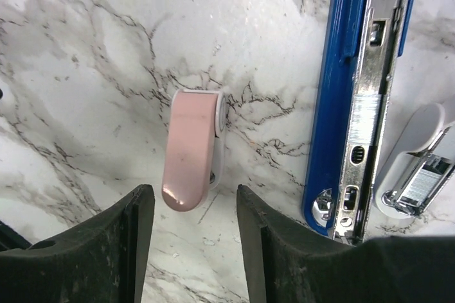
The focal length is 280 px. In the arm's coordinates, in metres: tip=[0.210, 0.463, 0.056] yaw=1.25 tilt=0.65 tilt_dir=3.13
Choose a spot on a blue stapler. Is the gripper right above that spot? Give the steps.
Blue stapler: pixel (367, 24)
Spot straight below the gripper: (194, 191)
Error right in the image ~ 0.077 m
Error up in the image ~ 0.079 m
Image right, in the arm's axes = (cos(yaw), sin(yaw)) = (cos(1.25), sin(1.25)) = (0.315, 0.949)
Image up, in the arm's axes = (-sin(yaw), cos(yaw)) = (-0.949, 0.315)
Move = error right * image right + error up * image up = 0.077 * (0.315, 0.949) + 0.079 * (-0.949, 0.315) = (-0.051, 0.098) m
Goal = tip + move = (0.210, 0.463) + (-0.051, 0.098) = (0.159, 0.561) m
Length of the move = sqrt((-0.051)**2 + 0.098**2) = 0.110 m
Lined up (within 0.02 m)? 0.110 >= 0.02, so no
